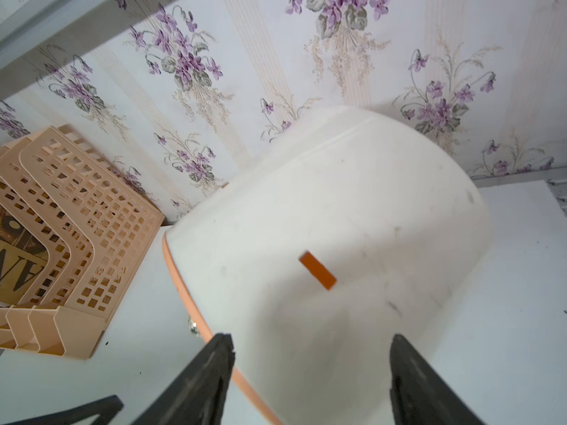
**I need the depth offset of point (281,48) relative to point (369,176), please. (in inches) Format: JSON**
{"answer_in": 6.7}

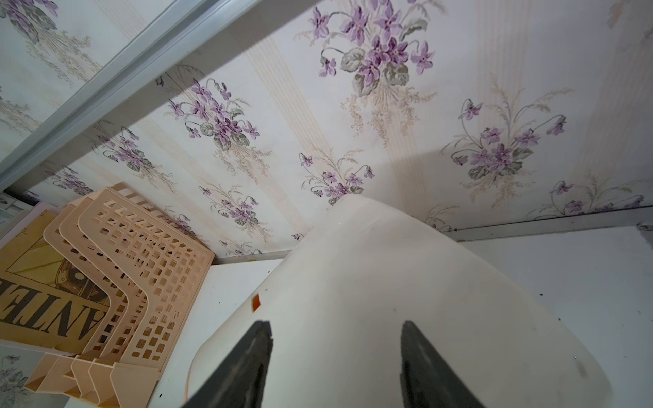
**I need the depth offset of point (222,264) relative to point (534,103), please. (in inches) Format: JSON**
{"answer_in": 14.9}

